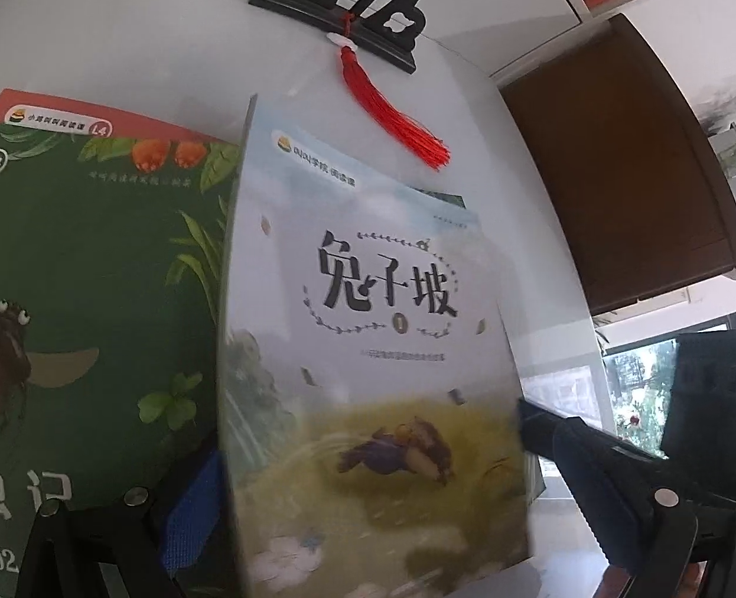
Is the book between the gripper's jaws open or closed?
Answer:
Closed
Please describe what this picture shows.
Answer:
A gripper with dark jaws is positioned around a pale children's book with a Chinese title, beside a green book on a white surface, with a red tassel hanging from a black stand nearby.
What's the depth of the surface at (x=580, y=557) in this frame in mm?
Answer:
Approx. 242 millimetres
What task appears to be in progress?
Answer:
Picking up or placing a book
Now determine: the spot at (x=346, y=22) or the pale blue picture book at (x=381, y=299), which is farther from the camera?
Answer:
The spot at (x=346, y=22)
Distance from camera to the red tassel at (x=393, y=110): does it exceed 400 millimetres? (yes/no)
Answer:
No
